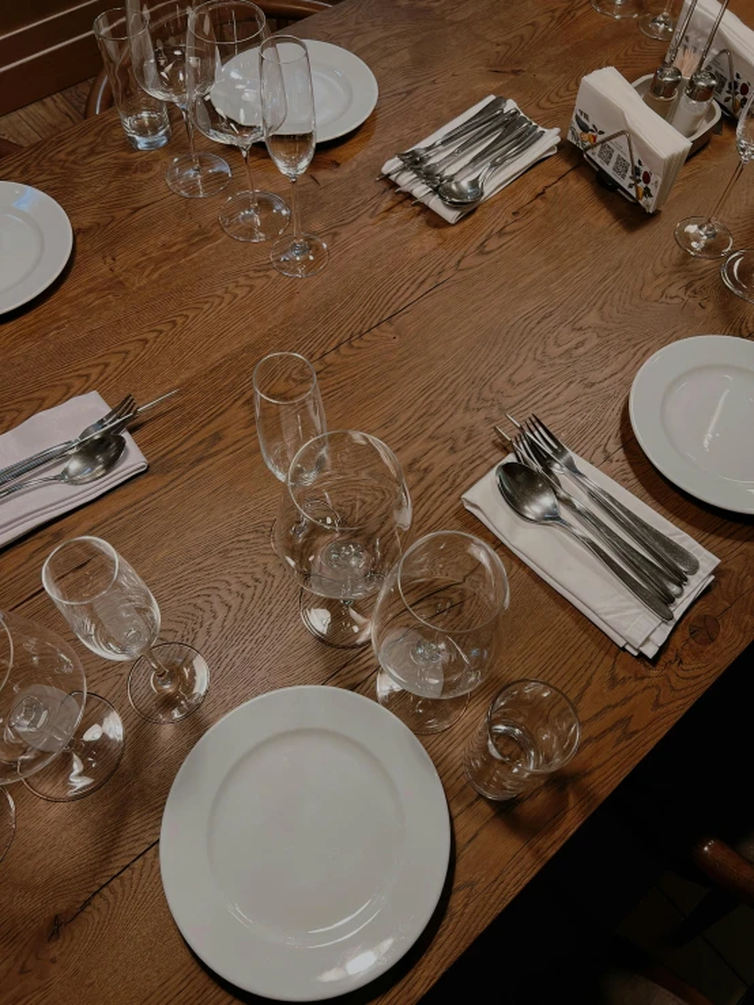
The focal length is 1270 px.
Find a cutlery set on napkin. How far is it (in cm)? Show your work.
Pixel: (596, 539)
Endpoints: (496, 427), (681, 615)
Size in the image = √((681 - 496)² + (615 - 427)²) = 264 px
Physical size ≈ 19.8 cm
Distance = focal length × physical size / size in the image = 1270 × 19.8 / 264 = 95.2 cm
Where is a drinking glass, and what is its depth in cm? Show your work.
Pixel: (290, 142)
Endpoints: (282, 36), (301, 275)
Size in the image = √((301 - 282)² + (275 - 36)²) = 240 px
Physical size ≈ 19.5 cm
Distance = focal length × physical size / size in the image = 1270 × 19.5 / 240 = 103.2 cm
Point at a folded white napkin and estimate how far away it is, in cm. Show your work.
Pixel: (585, 566)
Endpoints: (468, 490), (681, 615)
Size in the image = √((681 - 468)² + (615 - 490)²) = 247 px
Physical size ≈ 18.2 cm
Distance = focal length × physical size / size in the image = 1270 × 18.2 / 247 = 93.6 cm
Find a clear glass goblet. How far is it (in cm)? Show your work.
Pixel: (340, 531)
Endpoints: (332, 645), (349, 433)
Size in the image = √((349 - 332)² + (645 - 433)²) = 213 px
Physical size ≈ 14.7 cm
Distance = focal length × physical size / size in the image = 1270 × 14.7 / 213 = 87.6 cm
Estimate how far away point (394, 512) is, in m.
0.848
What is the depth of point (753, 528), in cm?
98.4
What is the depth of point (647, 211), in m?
1.175
